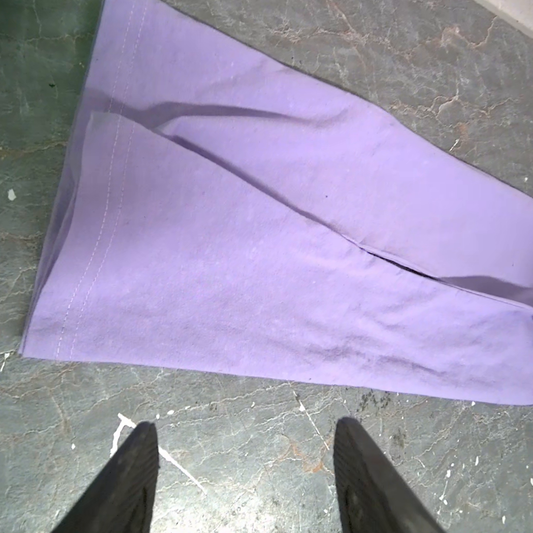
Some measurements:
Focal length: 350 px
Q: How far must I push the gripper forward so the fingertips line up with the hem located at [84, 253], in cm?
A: 10.7 cm
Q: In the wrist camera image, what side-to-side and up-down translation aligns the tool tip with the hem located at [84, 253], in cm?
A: 8.7 cm to the left and 0.2 cm up
